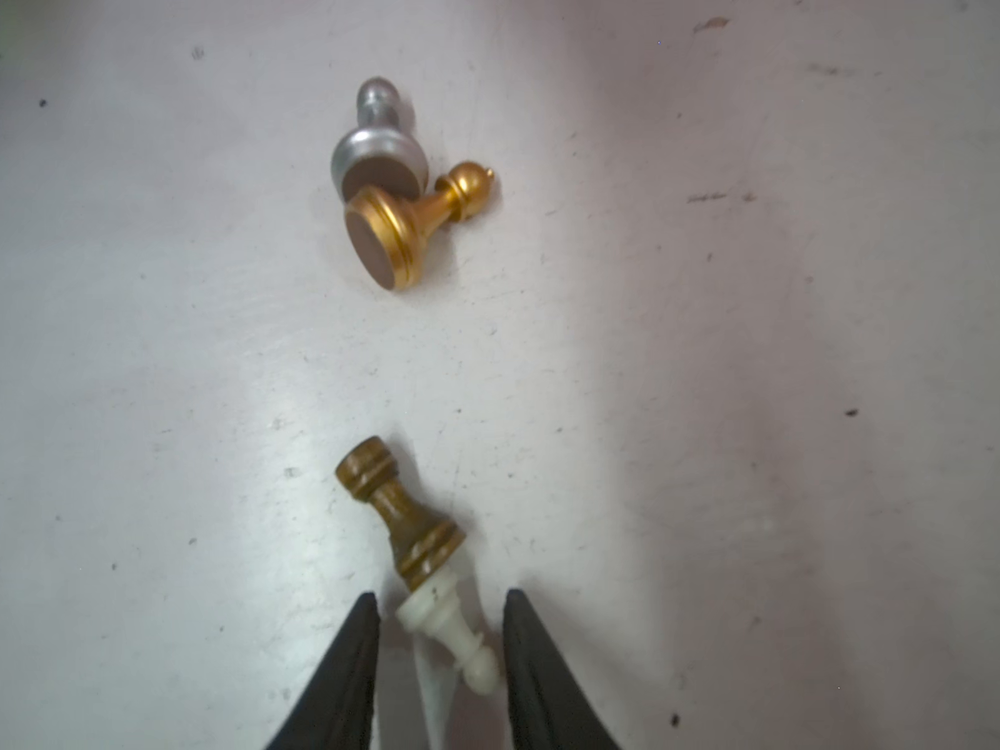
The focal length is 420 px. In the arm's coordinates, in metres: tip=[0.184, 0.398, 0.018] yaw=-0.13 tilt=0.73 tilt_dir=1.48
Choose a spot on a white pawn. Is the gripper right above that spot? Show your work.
White pawn: pixel (449, 627)
Going straight down, the gripper lands at: (446, 612)
Offset right in the image: about 0.000 m
Offset up in the image: about -0.001 m
Image right, in the arm's axes = (cos(yaw), sin(yaw)) = (cos(-0.13), sin(-0.13)) = (0.992, -0.130)
Image up, in the arm's axes = (-sin(yaw), cos(yaw)) = (0.130, 0.992)
Move = offset right * image right + offset up * image up = 0.000 * (0.992, -0.130) + (-0.001) * (0.130, 0.992) = (0.000, -0.001) m
Goal = tip + move = (0.184, 0.398) + (0.000, -0.001) = (0.184, 0.397) m
Distance to move = sqrt(0.000^2 + (-0.001)^2) = 0.001 m
Lined up (within 0.02 m)? 0.001 < 0.02, so yes
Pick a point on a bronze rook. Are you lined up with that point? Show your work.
Bronze rook: pixel (394, 512)
Going straight down, the gripper lands at: (446, 612)
Offset right in the image: about -0.012 m
Offset up in the image: about 0.021 m
Image right, in the arm's axes = (cos(yaw), sin(yaw)) = (cos(-0.13), sin(-0.13)) = (0.992, -0.130)
Image up, in the arm's axes = (-sin(yaw), cos(yaw)) = (0.130, 0.992)
Move = offset right * image right + offset up * image up = -0.012 * (0.992, -0.130) + 0.021 * (0.130, 0.992) = (-0.009, 0.022) m
Goal = tip + move = (0.184, 0.398) + (-0.009, 0.022) = (0.175, 0.420) m
Distance to move = sqrt((-0.009)^2 + 0.022^2) = 0.024 m
Lined up (within 0.02 m)? 0.024 >= 0.02, so no
